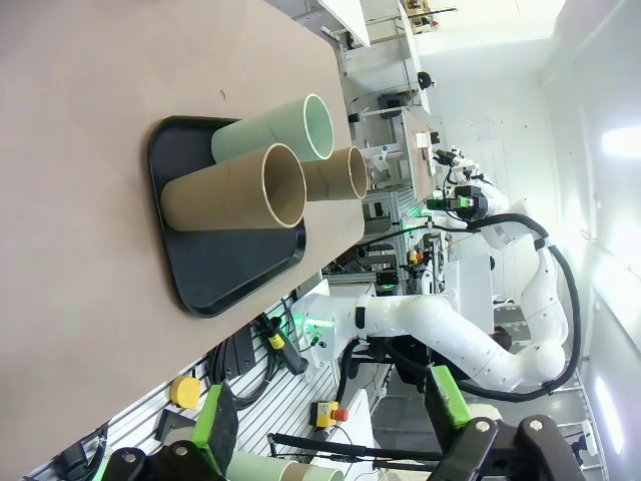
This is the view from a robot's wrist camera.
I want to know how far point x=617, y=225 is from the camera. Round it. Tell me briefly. Looks like 2.66 metres.
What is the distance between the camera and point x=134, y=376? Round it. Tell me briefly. It's 0.34 metres away.
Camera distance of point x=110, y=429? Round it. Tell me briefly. 0.43 metres from the camera.
